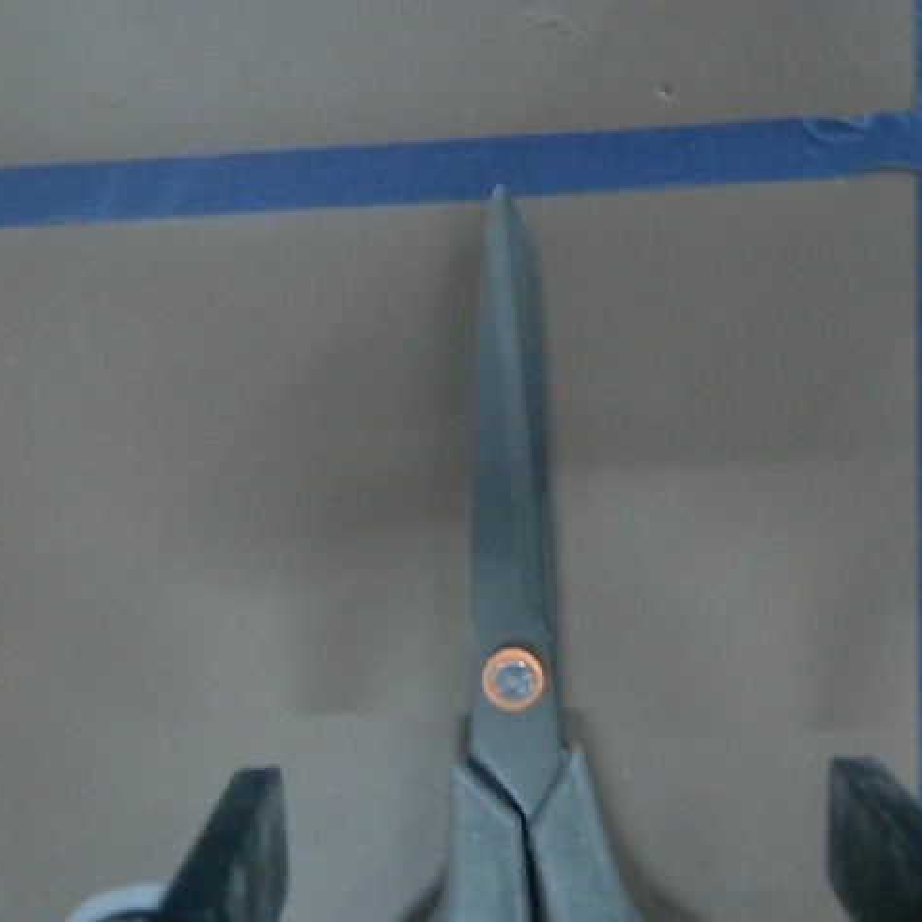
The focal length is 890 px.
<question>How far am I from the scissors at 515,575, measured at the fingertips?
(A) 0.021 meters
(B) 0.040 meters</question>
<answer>B</answer>
